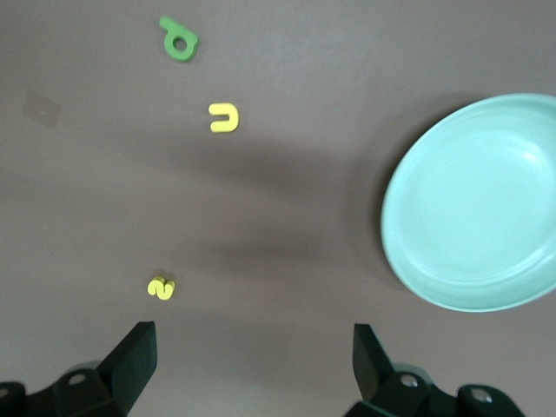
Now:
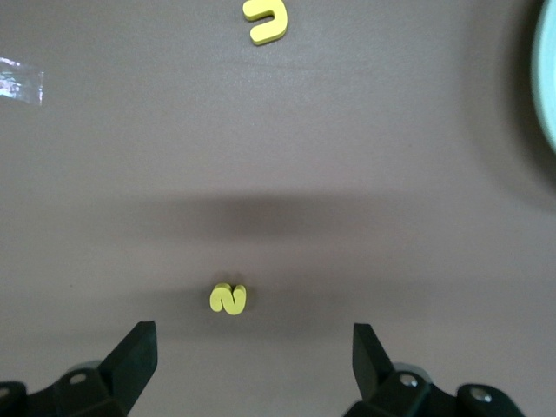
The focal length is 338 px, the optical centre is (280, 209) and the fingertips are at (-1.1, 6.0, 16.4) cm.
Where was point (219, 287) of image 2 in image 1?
[156, 280]
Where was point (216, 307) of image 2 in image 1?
[152, 292]
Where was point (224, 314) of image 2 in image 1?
[156, 297]
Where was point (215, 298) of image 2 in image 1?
[152, 286]
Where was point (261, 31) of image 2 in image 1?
[219, 126]
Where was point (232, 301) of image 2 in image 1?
[163, 290]
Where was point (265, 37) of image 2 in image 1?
[221, 131]
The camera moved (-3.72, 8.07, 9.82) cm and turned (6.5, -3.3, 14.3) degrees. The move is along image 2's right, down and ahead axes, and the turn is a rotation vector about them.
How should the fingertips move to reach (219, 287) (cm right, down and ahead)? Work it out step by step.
Same point in image 1: (156, 280)
Lens distortion: small
With the camera's turn undone = (156, 280) rotated by (-6.5, 3.3, -14.3) degrees = (200, 346)
Shift in y = 346 - 287 = 59 px
Pixels from centre = 346 - 209 = 137 px
Depth = (focal length * move down - pixels from centre * move ahead) / shift = (338 * 8.07 - 137 * 9.82) / 59 = (2727.66 - 1345.34) / 59 = 1382.32 / 59 = 23.4 cm
Right of the camera = (x - centre x) * depth / focal length = (219 - 280) * 23.4 / 338 = -4.2 cm
Down from the camera = (y - centre y) * depth / focal length = (287 - 209) * 23.4 / 338 = 5.4 cm
From the fingertips = (right, down, depth) - fingertips = (-4.2, 5.4, 23.4) - (-1.1, 6.0, 16.4) = (-3.1, -0.6, 7.0) cm
Would closing now pinch that exact spot? no
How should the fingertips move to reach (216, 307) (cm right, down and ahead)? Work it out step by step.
Same point in image 1: (152, 292)
Lens distortion: small
With the camera's turn undone = (152, 292) rotated by (-6.5, 3.3, -14.3) degrees = (199, 359)
Shift in y = 359 - 307 = 52 px
Pixels from centre = 359 - 209 = 150 px
Depth = (focal length * move down - pixels from centre * move ahead) / shift = (338 * 8.07 - 150 * 9.82) / 52 = (2727.66 - 1473) / 52 = 1254.66 / 52 = 24.1 cm
Right of the camera = (x - centre x) * depth / focal length = (216 - 280) * 24.1 / 338 = -4.6 cm
Down from the camera = (y - centre y) * depth / focal length = (307 - 209) * 24.1 / 338 = 7.0 cm
From the fingertips = (right, down, depth) - fingertips = (-4.6, 7.0, 24.1) - (-1.1, 6.0, 16.4) = (-3.5, 1.0, 7.7) cm
Would closing now pinch that exact spot? no
